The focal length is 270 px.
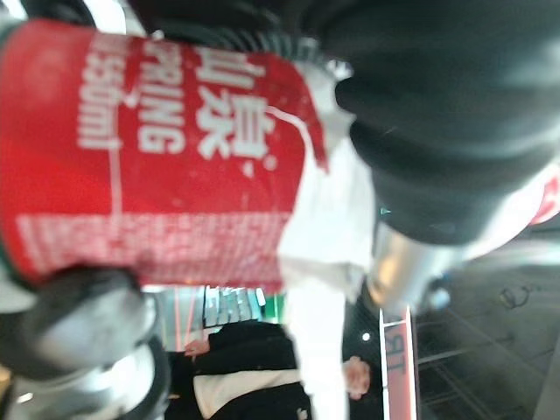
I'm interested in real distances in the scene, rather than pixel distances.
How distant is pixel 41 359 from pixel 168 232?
6.0cm

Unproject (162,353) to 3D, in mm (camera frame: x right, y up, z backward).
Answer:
(-67, -69, -149)

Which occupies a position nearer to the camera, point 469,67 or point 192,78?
point 469,67

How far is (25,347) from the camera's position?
0.08 m

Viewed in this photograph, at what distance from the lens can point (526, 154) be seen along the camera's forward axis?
0.06m

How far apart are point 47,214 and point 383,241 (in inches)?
3.65

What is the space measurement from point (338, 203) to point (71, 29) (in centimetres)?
8.8

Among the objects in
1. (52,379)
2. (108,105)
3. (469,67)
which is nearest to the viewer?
(469,67)

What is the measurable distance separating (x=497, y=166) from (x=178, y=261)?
87 millimetres

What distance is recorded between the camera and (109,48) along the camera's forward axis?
71 millimetres

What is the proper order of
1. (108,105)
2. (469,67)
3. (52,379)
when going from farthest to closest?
(52,379) → (108,105) → (469,67)

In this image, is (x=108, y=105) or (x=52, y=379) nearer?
(x=108, y=105)

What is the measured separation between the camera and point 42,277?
7.5 centimetres

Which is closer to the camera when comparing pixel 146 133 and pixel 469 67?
pixel 469 67

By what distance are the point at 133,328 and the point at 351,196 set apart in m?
0.08

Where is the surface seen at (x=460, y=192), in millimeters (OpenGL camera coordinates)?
(46, 9, -72)

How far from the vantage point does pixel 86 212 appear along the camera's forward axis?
0.07 meters

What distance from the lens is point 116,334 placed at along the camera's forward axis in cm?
8.5

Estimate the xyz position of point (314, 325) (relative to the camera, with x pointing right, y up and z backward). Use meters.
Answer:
(0.021, -0.075, -0.206)

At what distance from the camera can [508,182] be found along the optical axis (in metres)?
0.07

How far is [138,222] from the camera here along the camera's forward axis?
0.07m

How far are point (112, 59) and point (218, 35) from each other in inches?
1.23

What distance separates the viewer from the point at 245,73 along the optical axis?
0.255 ft
